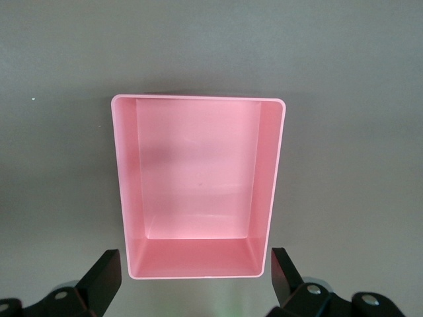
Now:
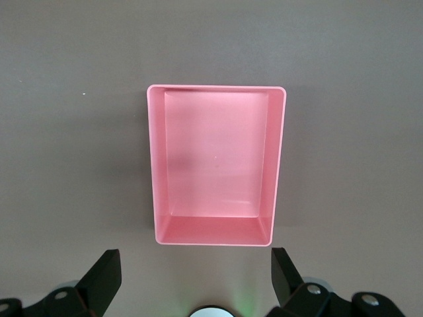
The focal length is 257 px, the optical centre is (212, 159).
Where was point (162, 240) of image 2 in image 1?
[136, 274]
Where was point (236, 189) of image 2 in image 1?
[223, 208]
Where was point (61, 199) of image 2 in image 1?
[12, 224]
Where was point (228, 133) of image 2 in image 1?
[213, 146]
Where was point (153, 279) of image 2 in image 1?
[129, 306]
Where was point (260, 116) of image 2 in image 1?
[251, 127]
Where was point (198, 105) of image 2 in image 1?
[177, 114]
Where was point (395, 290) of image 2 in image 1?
hidden
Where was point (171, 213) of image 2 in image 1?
[147, 236]
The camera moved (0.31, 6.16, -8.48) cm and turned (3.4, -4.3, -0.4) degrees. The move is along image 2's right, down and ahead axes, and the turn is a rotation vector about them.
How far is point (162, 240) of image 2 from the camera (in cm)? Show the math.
In image 1: (136, 274)
Lens distortion: small
Corrected for the turn = (136, 274) rotated by (-3.4, 4.3, 0.4) degrees = (154, 290)
Disparity in y = 290 - 240 = 50 px
Pixels from centre = 290 - 159 = 131 px
Depth = (focal length * move down - pixels from centre * move ahead) / disparity = (257 * 6.16 - 131 * (-8.48)) / 50 = (1583.12 - (-1110.88)) / 50 = 2694 / 50 = 53.9 cm
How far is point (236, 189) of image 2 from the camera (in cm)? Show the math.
In image 1: (223, 208)
Lens distortion: small
Corrected for the turn = (223, 208) rotated by (-3.4, 4.3, 0.4) degrees = (242, 225)
Disparity in y = 225 - 189 = 36 px
Pixels from centre = 225 - 159 = 66 px
Depth = (focal length * move down - pixels from centre * move ahead) / disparity = (257 * 6.16 - 66 * (-8.48)) / 36 = (1583.12 - (-559.68)) / 36 = 2142.8 / 36 = 59.5 cm
